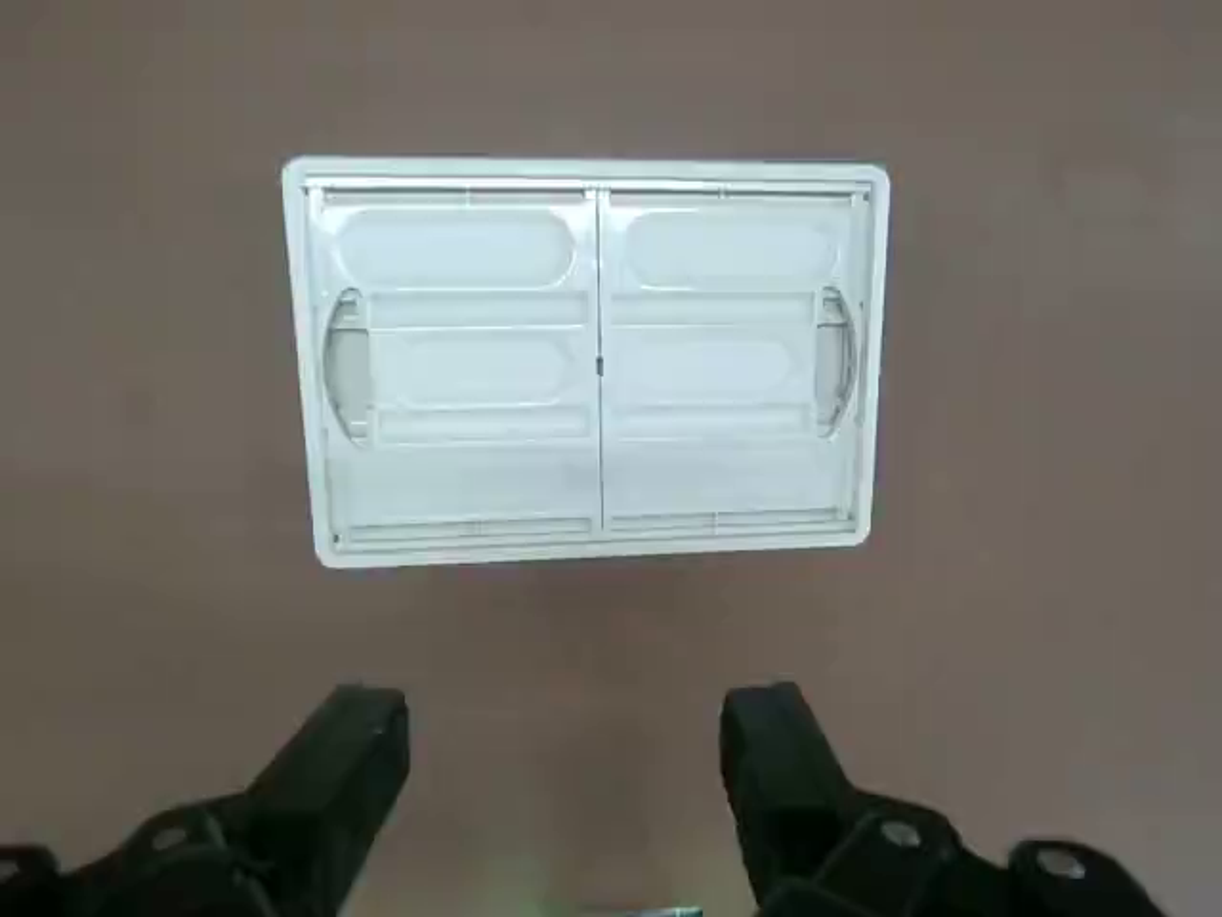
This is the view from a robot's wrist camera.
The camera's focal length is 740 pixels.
Question: Width of the white folding storage box greater than 60 cm?
Answer: nope

Question: What is the longest measurement of the white folding storage box? Roughly is fine.
Answer: My estimate is 42 cm.

